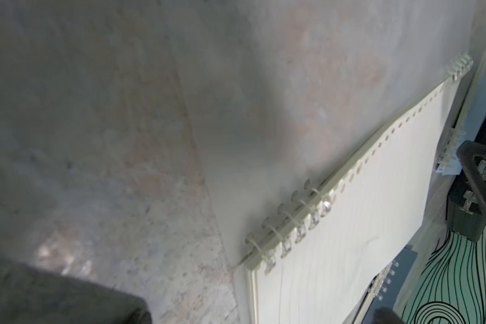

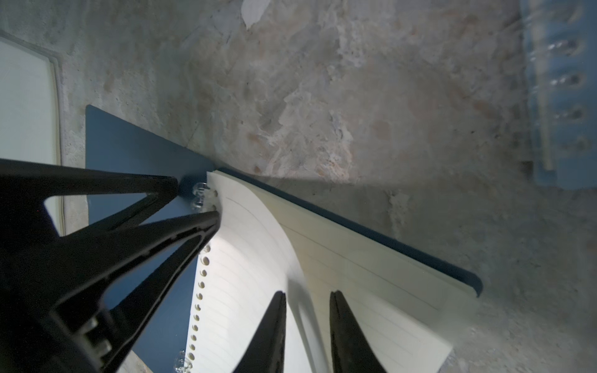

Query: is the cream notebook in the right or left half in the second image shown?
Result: Right.
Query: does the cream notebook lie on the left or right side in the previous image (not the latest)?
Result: Right.
